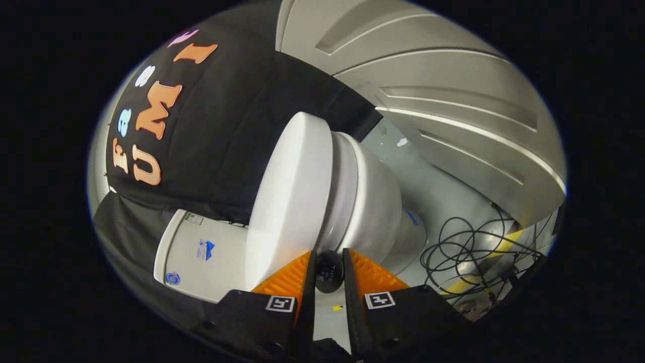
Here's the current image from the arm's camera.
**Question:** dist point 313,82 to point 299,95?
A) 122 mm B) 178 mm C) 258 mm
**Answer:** A

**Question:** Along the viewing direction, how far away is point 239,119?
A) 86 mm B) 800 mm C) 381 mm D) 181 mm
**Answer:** B

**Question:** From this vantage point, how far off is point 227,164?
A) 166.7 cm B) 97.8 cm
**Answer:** B

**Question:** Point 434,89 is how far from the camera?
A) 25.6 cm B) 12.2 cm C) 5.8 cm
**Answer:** B

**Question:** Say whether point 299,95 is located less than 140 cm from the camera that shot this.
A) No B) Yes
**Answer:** B

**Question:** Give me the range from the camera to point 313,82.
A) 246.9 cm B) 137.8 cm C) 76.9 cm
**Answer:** C

